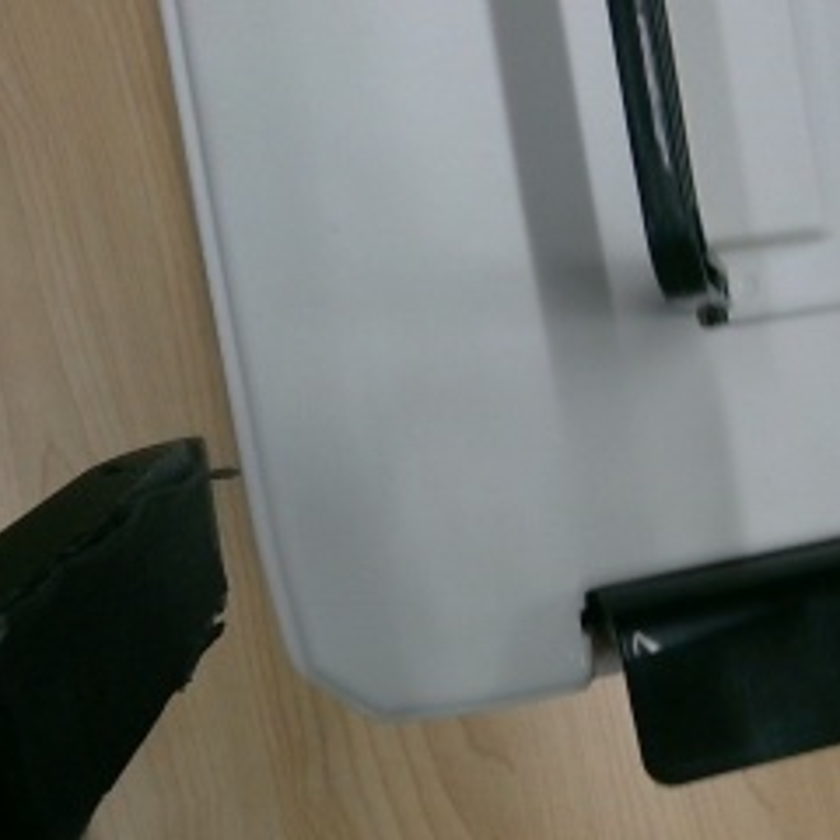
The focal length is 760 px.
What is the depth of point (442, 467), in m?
0.136
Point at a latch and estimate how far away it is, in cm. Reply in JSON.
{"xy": [806, 638], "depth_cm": 12.8}
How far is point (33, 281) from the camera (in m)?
0.257
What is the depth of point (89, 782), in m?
0.065
